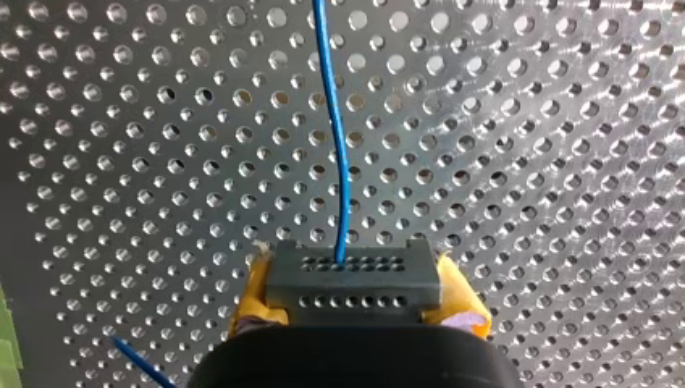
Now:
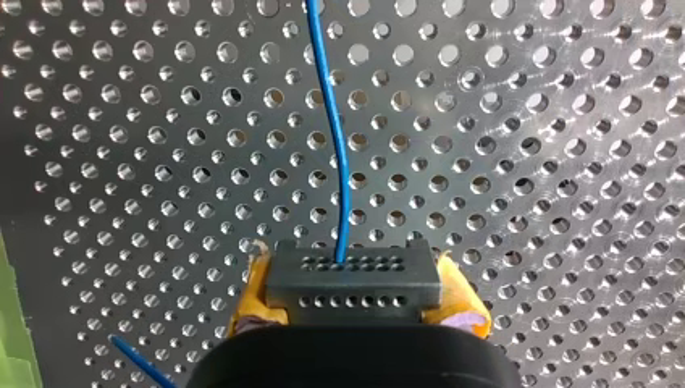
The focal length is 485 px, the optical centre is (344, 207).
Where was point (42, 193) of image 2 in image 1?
[26, 182]
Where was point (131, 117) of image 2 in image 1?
[111, 113]
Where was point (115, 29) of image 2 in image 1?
[97, 35]
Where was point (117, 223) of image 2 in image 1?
[96, 211]
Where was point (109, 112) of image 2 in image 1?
[90, 109]
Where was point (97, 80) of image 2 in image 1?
[80, 79]
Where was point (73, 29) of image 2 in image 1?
[58, 34]
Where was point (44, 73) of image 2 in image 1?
[30, 73]
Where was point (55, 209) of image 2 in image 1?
[38, 197]
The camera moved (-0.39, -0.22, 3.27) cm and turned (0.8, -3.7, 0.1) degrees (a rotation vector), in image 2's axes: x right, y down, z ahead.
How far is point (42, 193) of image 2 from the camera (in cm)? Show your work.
Same point in image 1: (26, 182)
Lens distortion: small
Corrected for the turn = (26, 182) rotated by (-0.8, 3.7, -0.1) degrees = (69, 190)
Disparity in x = 69 − 42 = 27 px
Pixels from centre = 69 − 344 = -275 px
Depth = (focal length × move right − pixels from centre × move ahead) / disparity = (485 × (-0.39) − (-275) × 3.27) / 27 = (-189.15 − (-899.25)) / 27 = 710.1 / 27 = 26.3 cm
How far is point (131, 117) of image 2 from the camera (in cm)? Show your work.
Same point in image 1: (111, 113)
Lens distortion: small
Corrected for the turn = (111, 113) rotated by (-0.8, 3.7, -0.1) degrees = (149, 123)
Disparity in x = 149 − 131 = 18 px
Pixels from centre = 149 − 344 = -195 px
Depth = (focal length × move right − pixels from centre × move ahead) / disparity = (485 × (-0.39) − (-195) × 3.27) / 18 = (-189.15 − (-637.65)) / 18 = 448.5 / 18 = 24.9 cm
